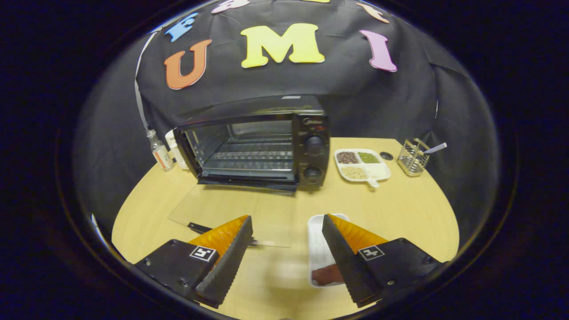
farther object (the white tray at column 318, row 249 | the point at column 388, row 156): the point at column 388, row 156
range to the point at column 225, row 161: 38.6 cm
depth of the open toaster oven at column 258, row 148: 43.7 cm
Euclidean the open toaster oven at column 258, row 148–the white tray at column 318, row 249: 35.7 cm
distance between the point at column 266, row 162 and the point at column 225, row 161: 12.2 cm
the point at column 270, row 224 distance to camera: 25.6 cm
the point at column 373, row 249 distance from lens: 6.3 cm
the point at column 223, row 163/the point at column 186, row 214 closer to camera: the point at column 186, row 214
